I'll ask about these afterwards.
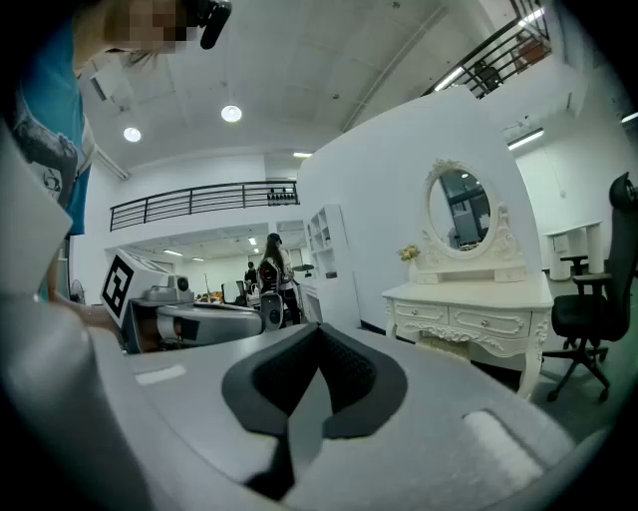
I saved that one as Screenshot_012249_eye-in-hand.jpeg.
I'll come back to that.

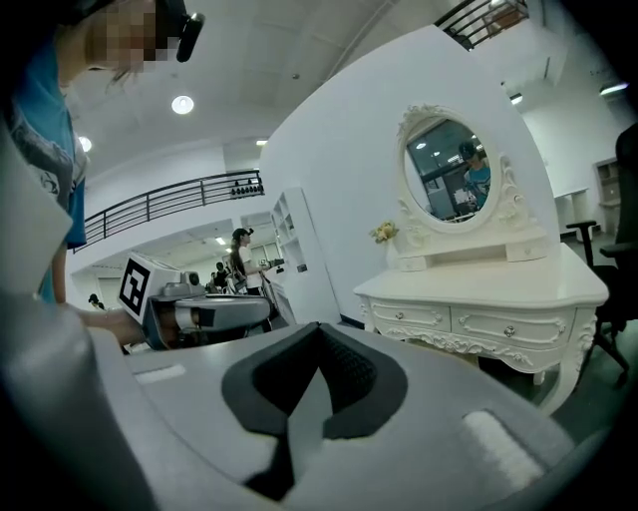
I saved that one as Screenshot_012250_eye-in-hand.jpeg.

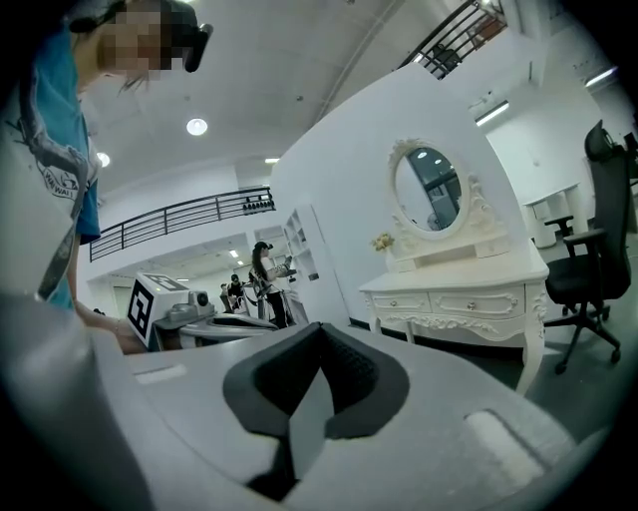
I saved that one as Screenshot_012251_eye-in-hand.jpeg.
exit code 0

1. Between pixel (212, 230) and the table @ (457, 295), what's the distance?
4.36 m
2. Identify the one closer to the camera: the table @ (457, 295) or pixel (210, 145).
The table @ (457, 295)
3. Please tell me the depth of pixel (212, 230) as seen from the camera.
3.30 m
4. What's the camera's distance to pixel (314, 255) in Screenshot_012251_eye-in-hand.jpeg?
2.06 m
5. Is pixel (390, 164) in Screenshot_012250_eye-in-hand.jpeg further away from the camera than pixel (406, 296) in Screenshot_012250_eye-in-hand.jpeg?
Yes
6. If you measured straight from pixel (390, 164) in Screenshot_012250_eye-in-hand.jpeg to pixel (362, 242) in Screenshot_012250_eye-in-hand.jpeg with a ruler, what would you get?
0.62 m
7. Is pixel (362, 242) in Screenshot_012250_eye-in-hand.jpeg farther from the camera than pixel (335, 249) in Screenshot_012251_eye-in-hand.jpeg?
No
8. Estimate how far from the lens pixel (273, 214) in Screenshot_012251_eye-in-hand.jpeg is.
4.01 m
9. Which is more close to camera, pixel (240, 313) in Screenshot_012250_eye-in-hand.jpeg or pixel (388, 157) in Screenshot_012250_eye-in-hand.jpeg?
Pixel (240, 313) in Screenshot_012250_eye-in-hand.jpeg
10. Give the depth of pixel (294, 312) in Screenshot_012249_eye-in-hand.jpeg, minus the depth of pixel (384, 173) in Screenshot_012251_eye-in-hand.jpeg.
1.04 m
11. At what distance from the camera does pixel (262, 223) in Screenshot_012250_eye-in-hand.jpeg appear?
4.05 m
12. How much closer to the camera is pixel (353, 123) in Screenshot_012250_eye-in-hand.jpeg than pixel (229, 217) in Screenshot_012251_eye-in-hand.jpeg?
2.63 m
